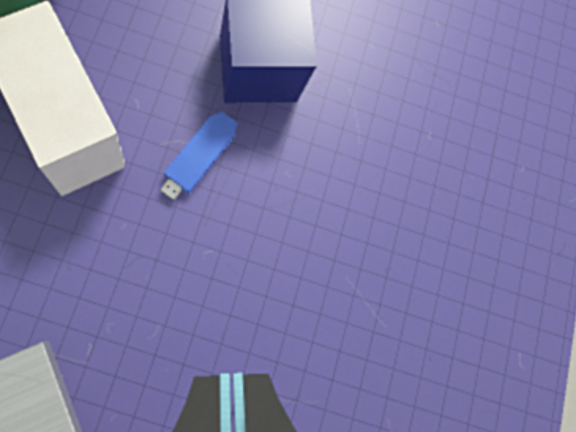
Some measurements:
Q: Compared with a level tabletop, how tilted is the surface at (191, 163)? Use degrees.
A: About 0°.
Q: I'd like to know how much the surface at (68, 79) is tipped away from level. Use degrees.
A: About 0°.
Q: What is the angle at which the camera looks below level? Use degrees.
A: About 72°.
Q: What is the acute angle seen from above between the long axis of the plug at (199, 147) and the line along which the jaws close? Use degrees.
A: About 52°.
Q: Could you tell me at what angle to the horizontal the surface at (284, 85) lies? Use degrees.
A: About 90°.
